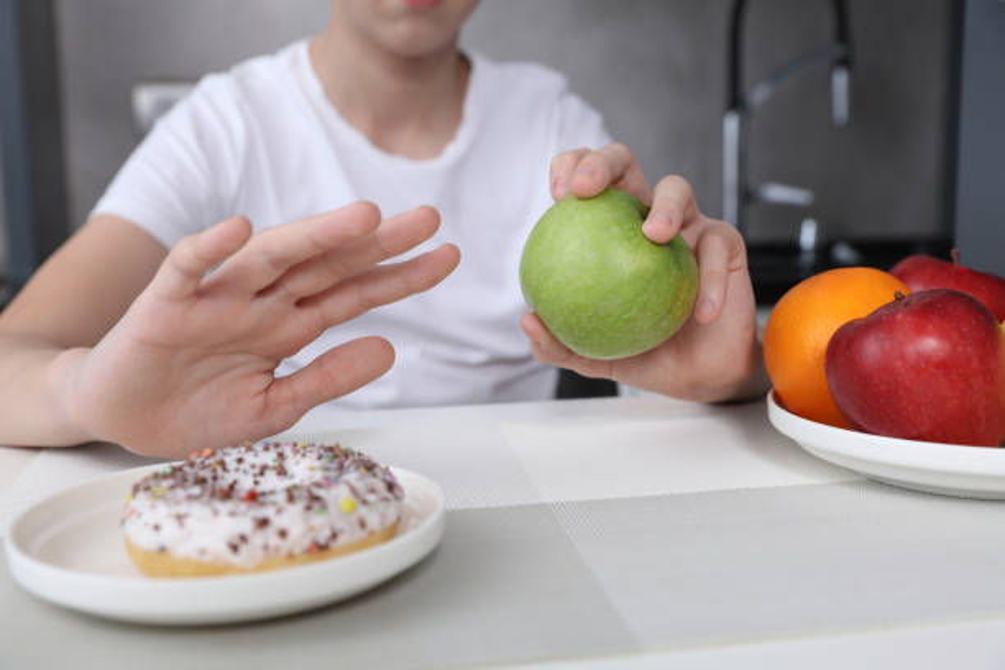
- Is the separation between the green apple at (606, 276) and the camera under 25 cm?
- No.
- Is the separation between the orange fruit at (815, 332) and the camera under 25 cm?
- No.
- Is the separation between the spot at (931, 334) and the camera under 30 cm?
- No.
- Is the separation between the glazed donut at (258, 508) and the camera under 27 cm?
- No.
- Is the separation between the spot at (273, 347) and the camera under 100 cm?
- Yes.
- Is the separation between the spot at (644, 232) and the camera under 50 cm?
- No.
